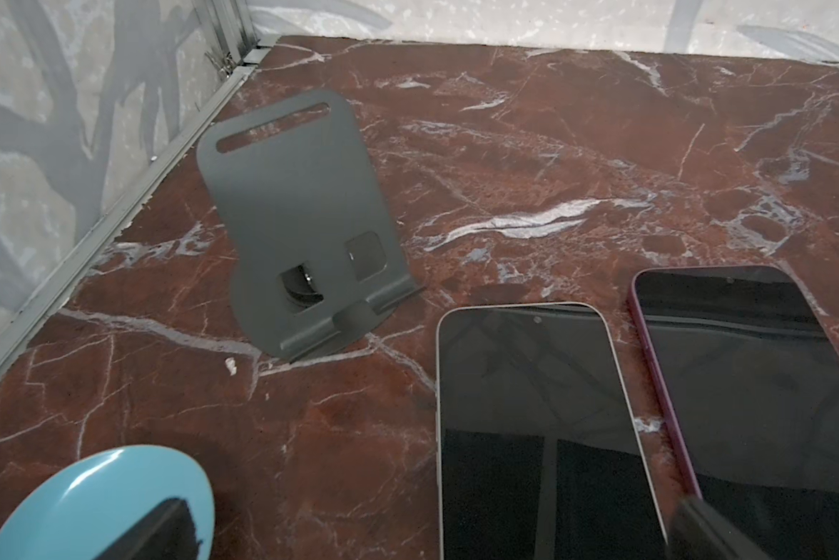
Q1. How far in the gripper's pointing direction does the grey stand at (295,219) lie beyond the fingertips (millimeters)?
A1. 105 mm

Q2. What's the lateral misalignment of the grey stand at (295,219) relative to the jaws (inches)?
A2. left: 1.9 in

